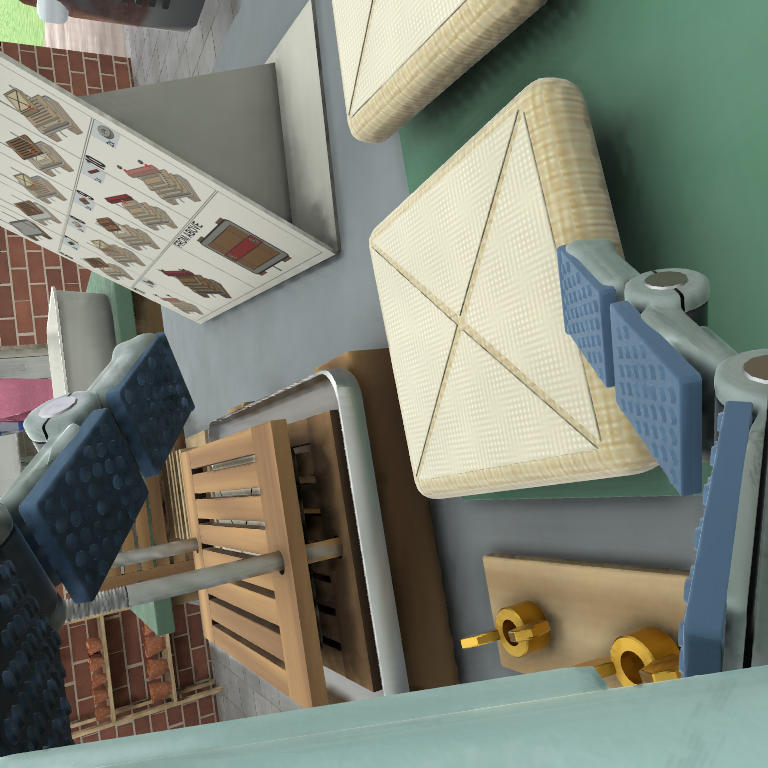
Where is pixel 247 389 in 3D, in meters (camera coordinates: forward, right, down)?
(0.742, -0.150, 0.006)

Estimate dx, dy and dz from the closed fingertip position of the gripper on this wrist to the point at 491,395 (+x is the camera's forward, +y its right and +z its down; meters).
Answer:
(0.110, 0.050, 0.013)

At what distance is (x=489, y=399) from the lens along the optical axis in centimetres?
28.2

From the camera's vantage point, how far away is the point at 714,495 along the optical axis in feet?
0.271

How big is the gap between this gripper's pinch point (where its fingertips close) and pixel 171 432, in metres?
0.054

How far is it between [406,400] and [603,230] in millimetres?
138

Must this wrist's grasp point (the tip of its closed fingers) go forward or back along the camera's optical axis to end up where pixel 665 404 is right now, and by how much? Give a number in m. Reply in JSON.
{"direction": "back", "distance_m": 0.055}

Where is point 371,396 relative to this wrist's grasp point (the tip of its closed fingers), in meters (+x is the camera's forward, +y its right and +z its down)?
(0.251, -0.003, 0.016)

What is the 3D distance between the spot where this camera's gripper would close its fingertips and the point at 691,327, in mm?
77

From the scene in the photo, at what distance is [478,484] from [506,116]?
0.501 feet

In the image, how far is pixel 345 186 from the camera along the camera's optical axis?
490 millimetres

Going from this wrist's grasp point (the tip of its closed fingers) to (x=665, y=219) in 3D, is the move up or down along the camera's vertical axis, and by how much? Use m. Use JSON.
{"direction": "up", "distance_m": 0.053}

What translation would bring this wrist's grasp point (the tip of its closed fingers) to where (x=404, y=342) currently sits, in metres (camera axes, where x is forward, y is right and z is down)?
(0.167, 0.015, -0.013)

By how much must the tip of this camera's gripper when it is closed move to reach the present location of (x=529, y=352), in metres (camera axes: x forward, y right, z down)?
(0.087, 0.060, -0.004)

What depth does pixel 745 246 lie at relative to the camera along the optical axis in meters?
0.226

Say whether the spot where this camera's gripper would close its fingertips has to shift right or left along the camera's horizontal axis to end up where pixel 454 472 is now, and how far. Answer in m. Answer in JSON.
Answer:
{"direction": "right", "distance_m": 0.037}

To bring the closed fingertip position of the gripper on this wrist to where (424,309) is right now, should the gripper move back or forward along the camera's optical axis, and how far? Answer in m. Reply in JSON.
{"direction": "forward", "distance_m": 0.148}

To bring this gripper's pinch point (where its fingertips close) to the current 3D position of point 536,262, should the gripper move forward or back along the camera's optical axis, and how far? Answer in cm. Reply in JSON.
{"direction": "forward", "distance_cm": 7.9}

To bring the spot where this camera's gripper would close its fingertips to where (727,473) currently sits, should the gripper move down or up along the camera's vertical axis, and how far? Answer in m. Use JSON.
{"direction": "down", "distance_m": 0.020}

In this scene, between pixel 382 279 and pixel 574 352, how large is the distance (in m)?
0.140
